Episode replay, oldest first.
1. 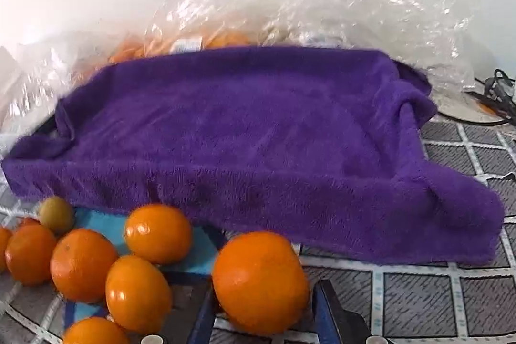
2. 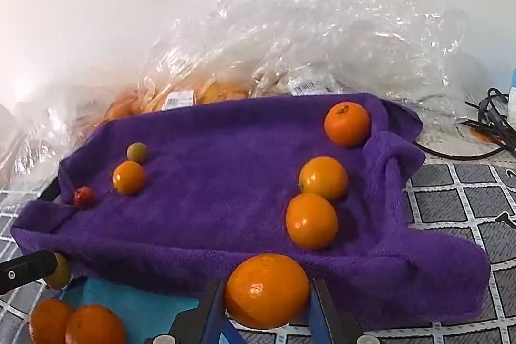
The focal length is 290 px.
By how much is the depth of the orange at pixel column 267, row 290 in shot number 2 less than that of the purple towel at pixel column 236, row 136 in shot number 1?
10.8 cm.
